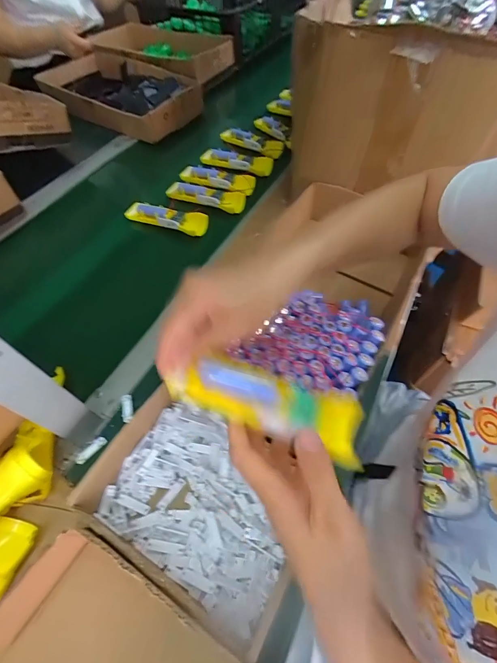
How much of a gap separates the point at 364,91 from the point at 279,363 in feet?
1.514

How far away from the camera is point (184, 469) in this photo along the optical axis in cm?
38.4

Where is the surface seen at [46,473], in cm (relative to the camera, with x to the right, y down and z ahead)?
(-21.4, 15.0, 35.0)

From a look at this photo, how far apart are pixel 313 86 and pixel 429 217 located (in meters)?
0.341

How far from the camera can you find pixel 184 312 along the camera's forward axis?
0.842 feet

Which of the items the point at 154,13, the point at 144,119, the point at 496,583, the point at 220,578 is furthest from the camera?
the point at 154,13

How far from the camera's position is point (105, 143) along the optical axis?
790mm

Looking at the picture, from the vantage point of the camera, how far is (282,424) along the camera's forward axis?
0.849 feet

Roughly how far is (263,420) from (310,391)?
0.394 ft

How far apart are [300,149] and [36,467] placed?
0.716m

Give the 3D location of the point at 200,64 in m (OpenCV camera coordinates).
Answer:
(-0.120, -0.662, 0.796)

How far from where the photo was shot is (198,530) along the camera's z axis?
1.135ft

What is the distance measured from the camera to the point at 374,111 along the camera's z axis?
1.843ft

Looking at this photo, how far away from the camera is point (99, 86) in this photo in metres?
0.819

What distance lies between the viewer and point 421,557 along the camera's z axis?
0.242 meters

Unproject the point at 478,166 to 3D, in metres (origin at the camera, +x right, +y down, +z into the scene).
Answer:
(0.213, -0.152, 0.295)

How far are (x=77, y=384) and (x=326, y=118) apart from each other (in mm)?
789

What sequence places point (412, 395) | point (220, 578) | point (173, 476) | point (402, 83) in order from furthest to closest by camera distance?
1. point (412, 395)
2. point (402, 83)
3. point (173, 476)
4. point (220, 578)

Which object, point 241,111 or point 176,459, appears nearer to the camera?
point 176,459

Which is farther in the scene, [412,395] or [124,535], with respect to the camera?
[412,395]

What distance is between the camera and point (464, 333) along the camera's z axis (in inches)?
27.75

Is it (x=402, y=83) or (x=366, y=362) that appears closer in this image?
(x=366, y=362)

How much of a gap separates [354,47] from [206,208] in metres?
0.341
